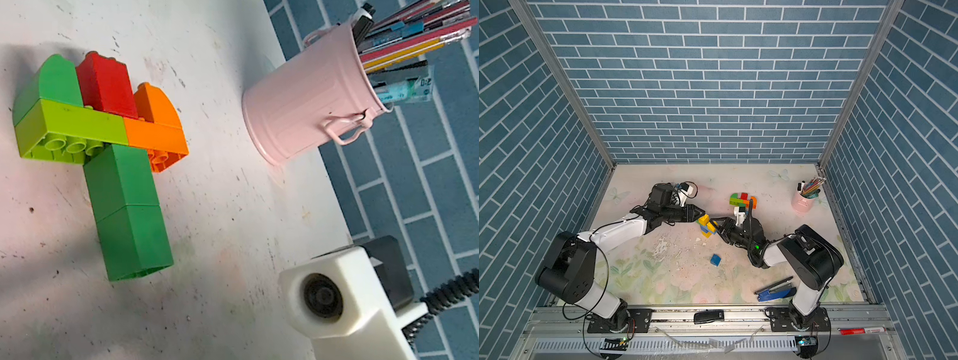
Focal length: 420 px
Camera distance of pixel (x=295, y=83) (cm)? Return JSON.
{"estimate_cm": 48.7}
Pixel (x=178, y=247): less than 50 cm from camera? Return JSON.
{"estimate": true}
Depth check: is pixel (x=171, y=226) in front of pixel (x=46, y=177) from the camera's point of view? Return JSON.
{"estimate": false}
